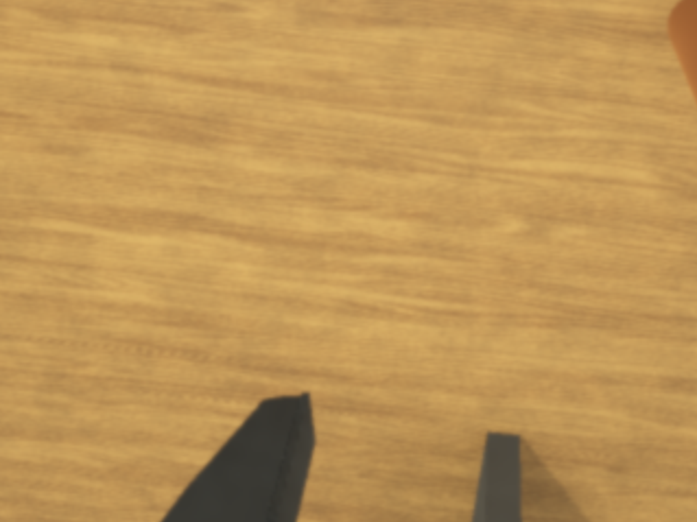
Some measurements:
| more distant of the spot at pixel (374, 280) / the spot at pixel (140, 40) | spot at pixel (374, 280) |
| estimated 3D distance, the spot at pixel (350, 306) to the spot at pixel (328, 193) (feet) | 0.7 |
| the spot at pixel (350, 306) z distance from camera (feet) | 4.7 |
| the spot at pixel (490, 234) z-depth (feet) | 4.3 |
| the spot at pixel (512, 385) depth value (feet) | 4.9 |
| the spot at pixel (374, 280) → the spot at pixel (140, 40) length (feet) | 1.6 |
